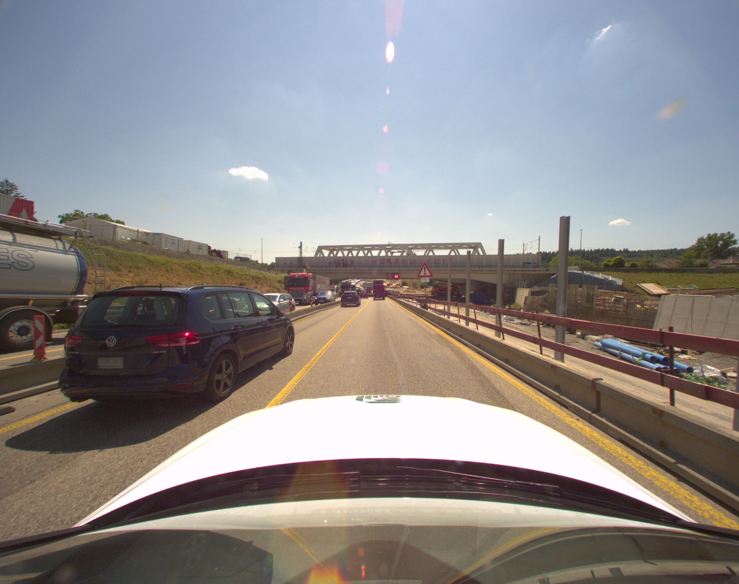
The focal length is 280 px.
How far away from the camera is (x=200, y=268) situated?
32.5m

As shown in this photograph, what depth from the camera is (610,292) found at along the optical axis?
47.3m

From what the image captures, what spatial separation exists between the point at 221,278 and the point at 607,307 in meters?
51.0

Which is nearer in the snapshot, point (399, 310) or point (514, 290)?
point (399, 310)

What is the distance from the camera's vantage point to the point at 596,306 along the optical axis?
37.2 metres

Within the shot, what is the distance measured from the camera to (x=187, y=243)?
50706 mm

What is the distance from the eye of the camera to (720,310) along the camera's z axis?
22402 mm

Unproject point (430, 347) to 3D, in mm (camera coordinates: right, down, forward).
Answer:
(1491, 1506, 7345)

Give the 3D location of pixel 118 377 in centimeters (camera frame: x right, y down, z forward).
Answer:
(-241, 81, 260)

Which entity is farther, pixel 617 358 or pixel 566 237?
pixel 617 358

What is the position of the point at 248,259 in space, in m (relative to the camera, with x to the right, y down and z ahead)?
(-32.22, -7.74, 70.35)

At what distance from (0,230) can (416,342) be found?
462 inches

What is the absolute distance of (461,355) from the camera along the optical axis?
6524 millimetres

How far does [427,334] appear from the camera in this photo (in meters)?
9.69

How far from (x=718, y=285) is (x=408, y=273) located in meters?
56.8

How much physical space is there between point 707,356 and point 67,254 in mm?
32228

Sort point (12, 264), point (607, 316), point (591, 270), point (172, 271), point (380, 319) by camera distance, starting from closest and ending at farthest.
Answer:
1. point (12, 264)
2. point (380, 319)
3. point (172, 271)
4. point (607, 316)
5. point (591, 270)

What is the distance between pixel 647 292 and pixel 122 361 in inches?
2779

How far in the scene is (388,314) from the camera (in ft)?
59.5

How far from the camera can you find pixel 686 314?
24672 millimetres

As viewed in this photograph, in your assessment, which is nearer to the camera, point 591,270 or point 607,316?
point 607,316

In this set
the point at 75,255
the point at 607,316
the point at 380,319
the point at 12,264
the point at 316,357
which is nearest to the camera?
the point at 316,357

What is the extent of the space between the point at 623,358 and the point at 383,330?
612 inches
